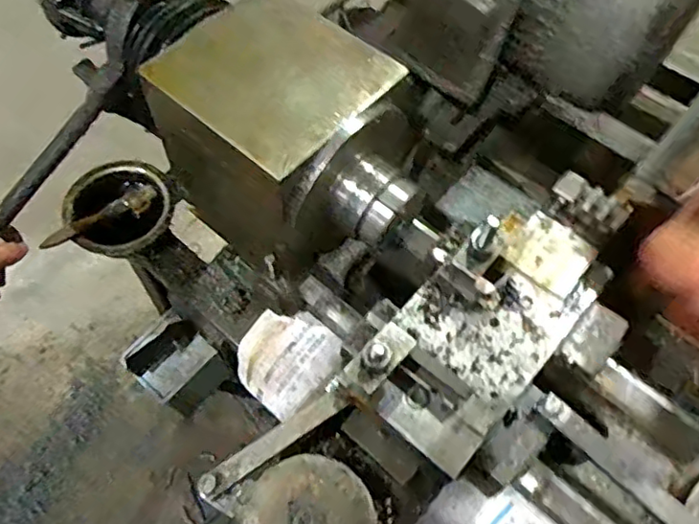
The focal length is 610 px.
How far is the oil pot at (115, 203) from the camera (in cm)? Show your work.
Edge pixels: (40, 247), (170, 183)
Actual size ~ 17.9 cm
Apparent size = sqrt((170 - 40)**2 + (247 - 183)**2) = 145 px
Distance from the camera = focal length * actual size / apparent size = 610 * 17.9 / 145 = 75.3 cm
